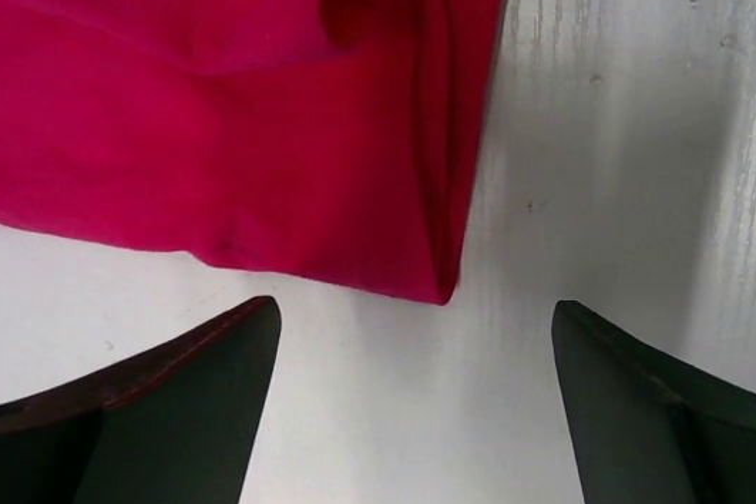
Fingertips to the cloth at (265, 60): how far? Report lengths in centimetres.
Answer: 7.2 centimetres
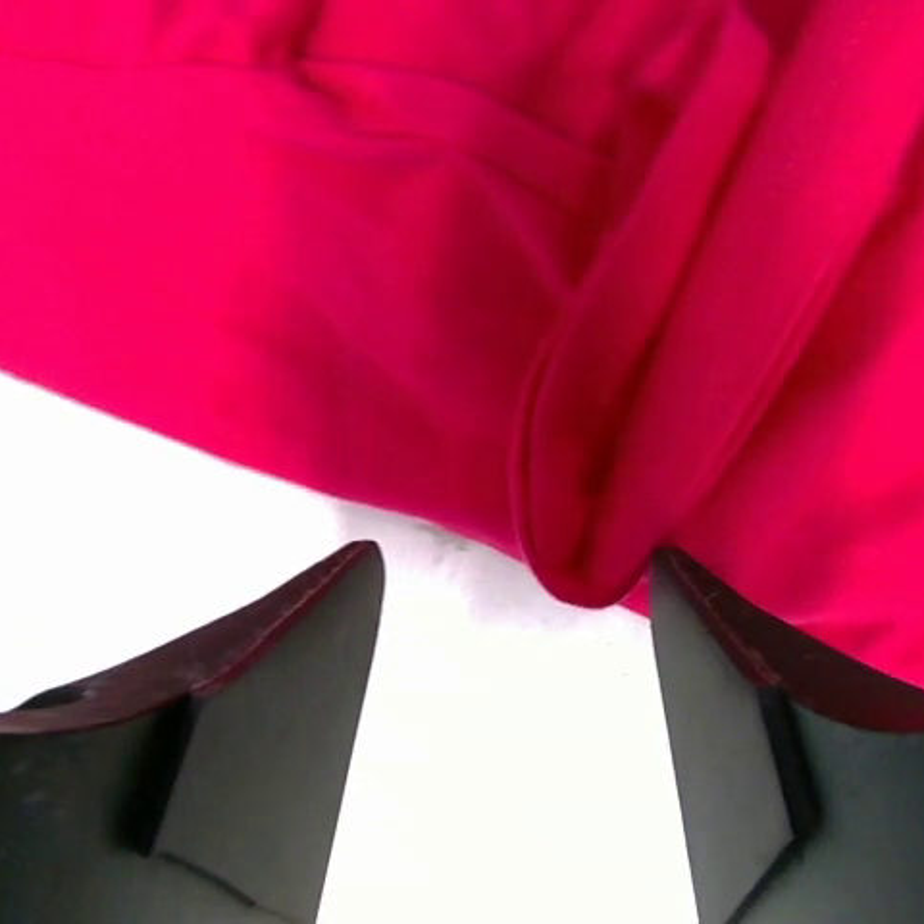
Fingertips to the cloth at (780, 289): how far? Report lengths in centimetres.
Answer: 7.3 centimetres
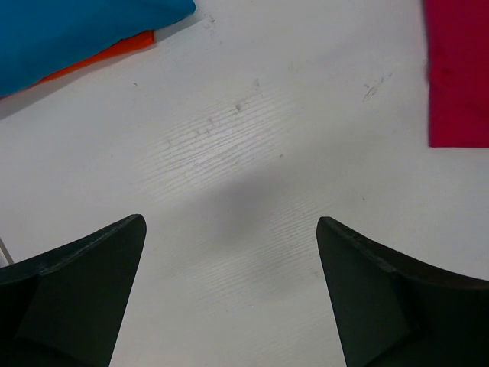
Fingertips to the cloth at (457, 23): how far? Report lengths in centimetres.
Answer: 29.2 centimetres
